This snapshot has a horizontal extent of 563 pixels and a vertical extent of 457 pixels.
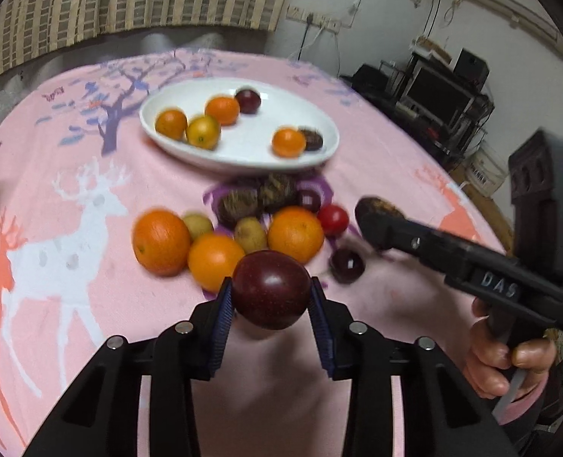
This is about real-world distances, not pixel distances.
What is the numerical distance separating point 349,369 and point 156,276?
0.136 m

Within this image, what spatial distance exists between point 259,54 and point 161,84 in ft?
2.888

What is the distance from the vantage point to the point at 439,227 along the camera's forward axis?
26.9 cm

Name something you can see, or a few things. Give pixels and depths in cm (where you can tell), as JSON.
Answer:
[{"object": "small red fruit", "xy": [333, 219], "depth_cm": 19.6}, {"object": "white oval plate", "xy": [247, 155]}, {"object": "dark red plum", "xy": [272, 290], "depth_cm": 9.6}]

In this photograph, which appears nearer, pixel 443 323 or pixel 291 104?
pixel 443 323

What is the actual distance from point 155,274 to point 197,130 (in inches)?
5.60

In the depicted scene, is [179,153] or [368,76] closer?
[179,153]

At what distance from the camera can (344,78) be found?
45.11 inches

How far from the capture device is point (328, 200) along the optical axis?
24.1 cm

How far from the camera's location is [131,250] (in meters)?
0.150

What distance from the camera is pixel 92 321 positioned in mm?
107

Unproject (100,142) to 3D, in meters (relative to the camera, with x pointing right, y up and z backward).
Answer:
(-0.222, 0.107, -0.211)

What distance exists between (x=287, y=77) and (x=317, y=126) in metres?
0.317

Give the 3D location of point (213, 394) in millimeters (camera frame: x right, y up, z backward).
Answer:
(-38, -97, -108)

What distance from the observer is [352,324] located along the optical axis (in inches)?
3.01

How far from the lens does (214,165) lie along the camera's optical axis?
19.7 centimetres

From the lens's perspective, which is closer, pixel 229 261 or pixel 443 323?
pixel 229 261

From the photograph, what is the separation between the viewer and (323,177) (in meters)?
0.266
